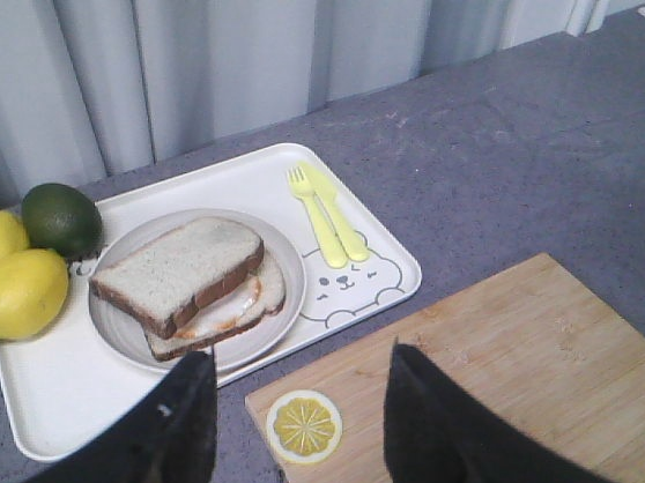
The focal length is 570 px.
Question: For someone facing the lens head-on, which arm, right or left, could reach the bread near (184, 270) without crossing their body?
Answer: right

Question: Drag the plate near (117, 328) horizontally toward the nearest side edge of the frame. Which of its sides is at the front, right or left?
Answer: left

Question: If the plate near (117, 328) must leave the photo by the nearest side, which way does it travel, left or right?
Answer: left

